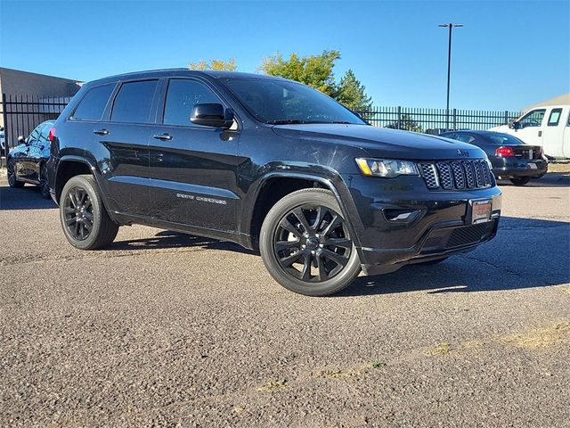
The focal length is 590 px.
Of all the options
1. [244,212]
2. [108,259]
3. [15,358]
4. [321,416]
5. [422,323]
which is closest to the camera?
[321,416]

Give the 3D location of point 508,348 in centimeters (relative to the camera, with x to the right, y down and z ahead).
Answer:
(134, 80, 352)

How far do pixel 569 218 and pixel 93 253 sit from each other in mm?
6912

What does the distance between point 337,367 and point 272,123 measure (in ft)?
7.59

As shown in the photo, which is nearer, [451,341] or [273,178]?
[451,341]

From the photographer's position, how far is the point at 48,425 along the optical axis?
8.39 feet

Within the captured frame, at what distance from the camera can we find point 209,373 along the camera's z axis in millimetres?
3113

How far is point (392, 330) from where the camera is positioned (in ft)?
12.5

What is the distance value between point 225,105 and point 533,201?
327 inches

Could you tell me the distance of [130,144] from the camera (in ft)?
18.2

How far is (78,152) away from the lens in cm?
612

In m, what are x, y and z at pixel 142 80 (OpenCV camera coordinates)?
(-1.40, -1.31, 5.78)

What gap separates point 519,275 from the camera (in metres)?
5.30

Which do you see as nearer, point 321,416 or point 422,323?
point 321,416

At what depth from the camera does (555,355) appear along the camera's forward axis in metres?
3.41

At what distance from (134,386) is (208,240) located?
398 centimetres

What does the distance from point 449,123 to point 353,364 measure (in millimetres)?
23592

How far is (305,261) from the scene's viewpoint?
452 cm

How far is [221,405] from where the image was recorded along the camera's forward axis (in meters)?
2.76

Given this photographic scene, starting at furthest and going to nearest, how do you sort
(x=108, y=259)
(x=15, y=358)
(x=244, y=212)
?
(x=108, y=259), (x=244, y=212), (x=15, y=358)

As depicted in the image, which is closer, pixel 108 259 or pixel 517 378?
pixel 517 378

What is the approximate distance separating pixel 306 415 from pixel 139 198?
339 centimetres

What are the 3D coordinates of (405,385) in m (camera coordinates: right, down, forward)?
(0.61, 0.87, 2.99)
